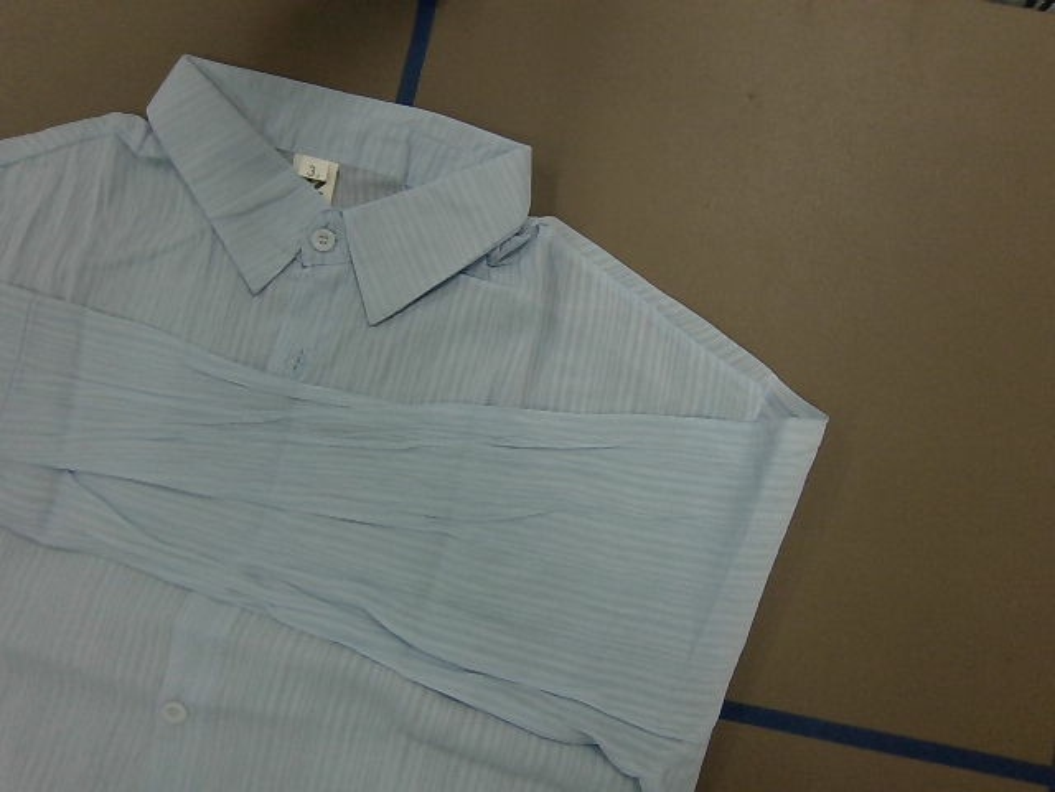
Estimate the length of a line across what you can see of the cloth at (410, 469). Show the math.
Real span ≈ 30.7 cm
Edge pixels: (409, 697), (413, 110)
Span in the image = √((413 - 409)² + (697 - 110)²) = 587 px
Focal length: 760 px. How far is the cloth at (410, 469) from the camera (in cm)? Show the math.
Depth = focal length × real span / span in the image = 760 × 30.7 / 587 = 39.7 cm
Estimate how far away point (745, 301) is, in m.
0.40
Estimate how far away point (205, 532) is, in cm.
39.3
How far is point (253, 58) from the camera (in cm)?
42.3
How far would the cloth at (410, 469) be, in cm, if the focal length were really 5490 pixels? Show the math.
Depth = focal length × real span / span in the image = 5490 × 30.7 / 587 = 287.1 cm
